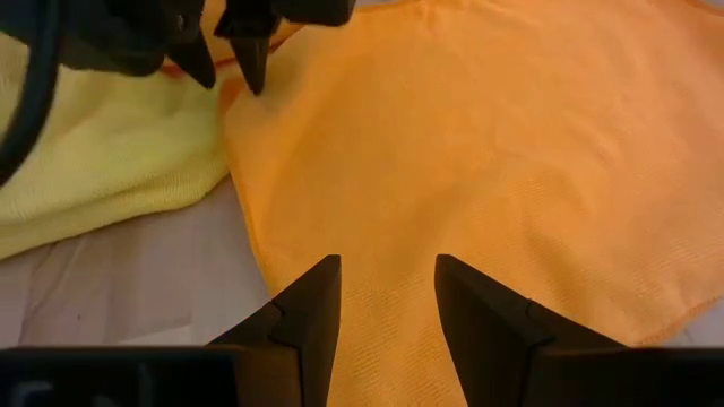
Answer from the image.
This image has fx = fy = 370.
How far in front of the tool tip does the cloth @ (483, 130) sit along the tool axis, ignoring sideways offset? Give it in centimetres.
~15.7 centimeters
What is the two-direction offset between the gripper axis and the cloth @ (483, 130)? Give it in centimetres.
Right: 7.4 centimeters and up: 1.6 centimeters
